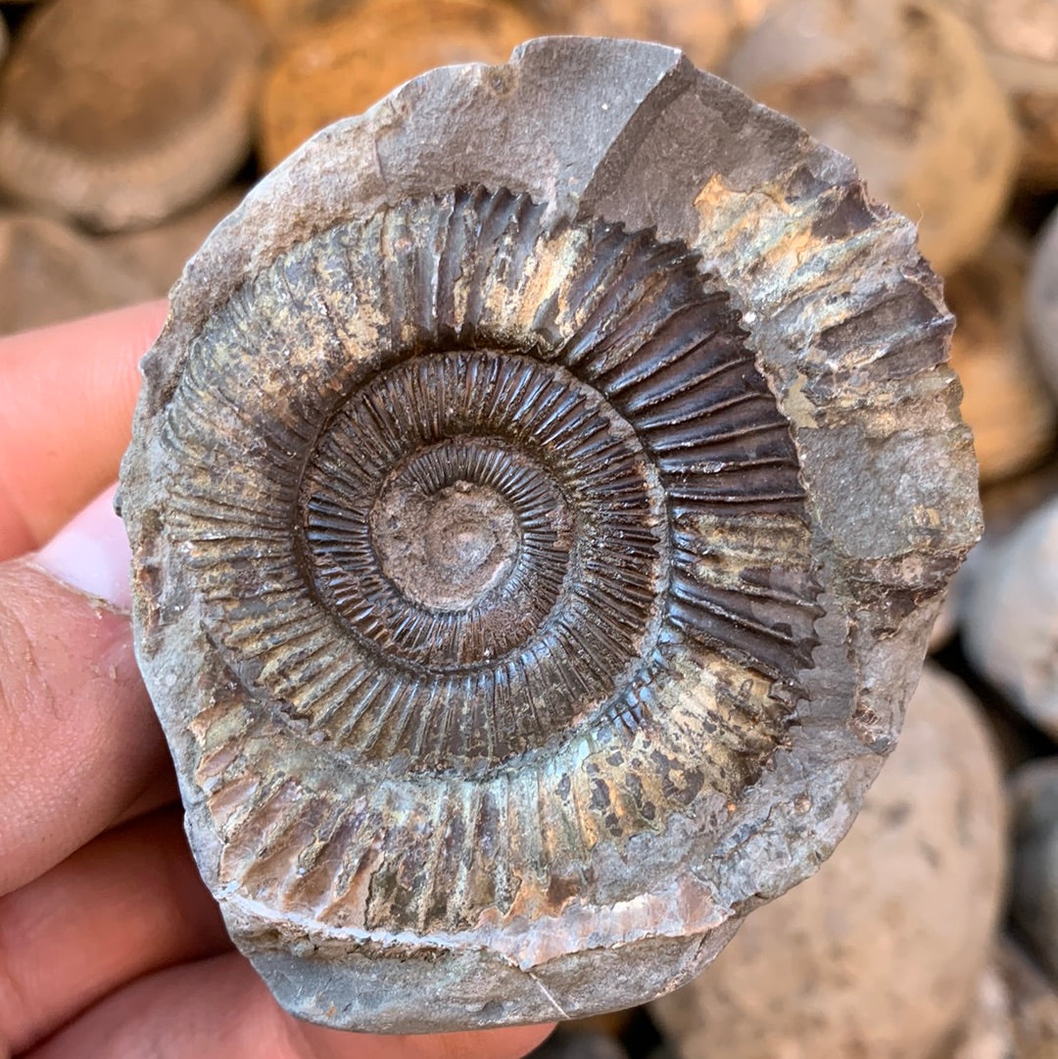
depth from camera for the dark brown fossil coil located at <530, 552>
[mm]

110 mm

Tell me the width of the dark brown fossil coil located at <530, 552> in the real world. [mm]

58 mm

